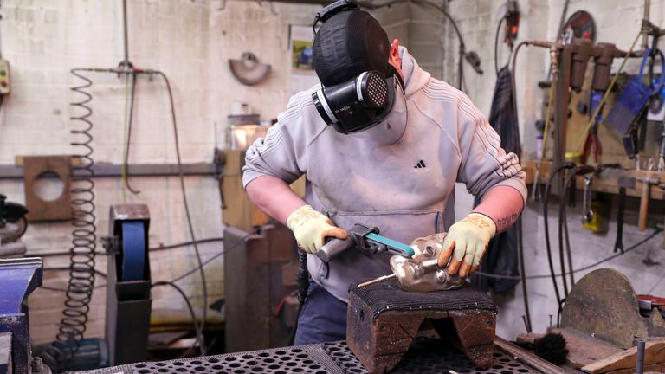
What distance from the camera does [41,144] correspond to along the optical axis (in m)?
3.94

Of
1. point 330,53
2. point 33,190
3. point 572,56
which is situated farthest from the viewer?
point 33,190

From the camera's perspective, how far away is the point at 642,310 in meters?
1.67

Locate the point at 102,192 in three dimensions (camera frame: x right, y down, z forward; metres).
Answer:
(-1.56, 0.04, 4.11)

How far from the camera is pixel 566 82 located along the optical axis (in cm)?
304

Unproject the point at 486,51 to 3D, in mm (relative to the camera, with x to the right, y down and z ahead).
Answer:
(1010, -890, 3975)

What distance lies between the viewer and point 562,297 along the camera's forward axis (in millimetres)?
3600

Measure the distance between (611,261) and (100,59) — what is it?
3375mm

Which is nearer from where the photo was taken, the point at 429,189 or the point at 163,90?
the point at 429,189

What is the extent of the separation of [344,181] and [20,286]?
0.85m

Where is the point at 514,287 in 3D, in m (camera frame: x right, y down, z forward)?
(1.16, 0.64, 3.86)

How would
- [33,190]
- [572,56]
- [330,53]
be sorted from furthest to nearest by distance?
[33,190]
[572,56]
[330,53]

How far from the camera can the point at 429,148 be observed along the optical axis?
5.54ft

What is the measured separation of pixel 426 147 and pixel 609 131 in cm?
193

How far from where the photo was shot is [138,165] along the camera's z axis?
414 centimetres

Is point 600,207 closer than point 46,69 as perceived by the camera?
Yes

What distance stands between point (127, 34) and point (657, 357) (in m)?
3.64

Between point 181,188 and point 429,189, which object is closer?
point 429,189

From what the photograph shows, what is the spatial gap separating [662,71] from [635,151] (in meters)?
0.39

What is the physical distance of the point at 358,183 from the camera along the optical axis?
1.70 meters

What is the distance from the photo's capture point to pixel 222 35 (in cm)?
427

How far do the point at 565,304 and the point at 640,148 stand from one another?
4.85 ft

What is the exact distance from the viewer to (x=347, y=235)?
1.59 metres
